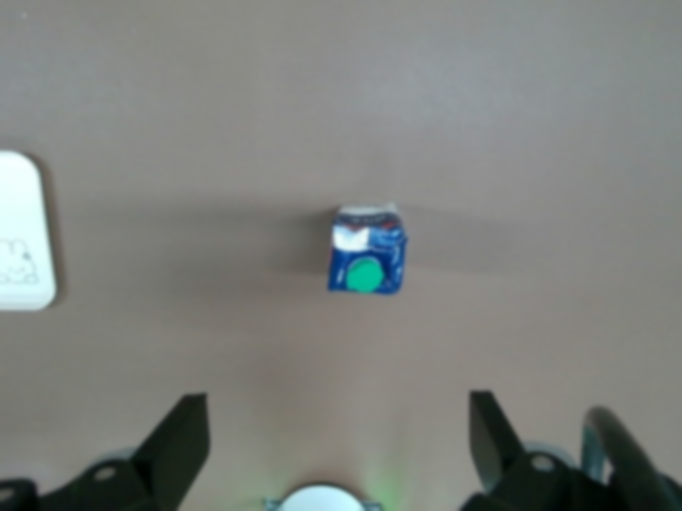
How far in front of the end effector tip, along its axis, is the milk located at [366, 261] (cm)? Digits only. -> 24.9
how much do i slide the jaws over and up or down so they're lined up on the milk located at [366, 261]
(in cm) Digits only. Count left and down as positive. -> -1.1, -0.9
